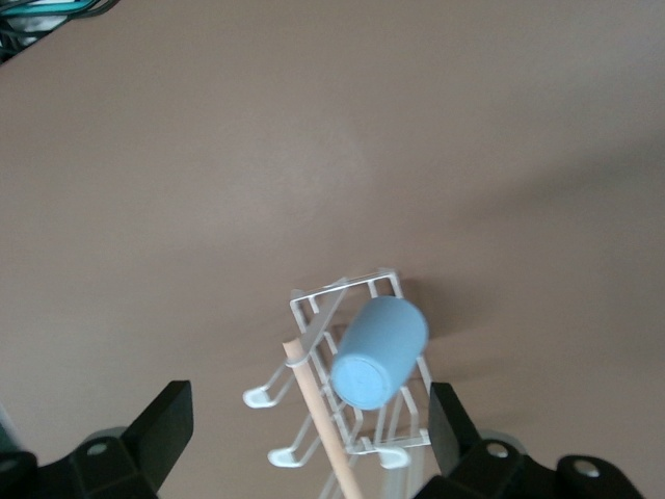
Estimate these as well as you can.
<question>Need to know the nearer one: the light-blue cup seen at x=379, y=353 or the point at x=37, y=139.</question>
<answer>the light-blue cup seen at x=379, y=353</answer>
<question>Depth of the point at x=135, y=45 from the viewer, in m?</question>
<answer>about 0.468 m</answer>
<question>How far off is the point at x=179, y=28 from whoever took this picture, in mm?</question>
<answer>about 450 mm</answer>
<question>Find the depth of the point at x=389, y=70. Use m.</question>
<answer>about 0.410 m</answer>
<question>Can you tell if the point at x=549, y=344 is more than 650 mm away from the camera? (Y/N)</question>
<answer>N</answer>
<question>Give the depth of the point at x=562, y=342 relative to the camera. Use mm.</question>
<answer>about 442 mm</answer>
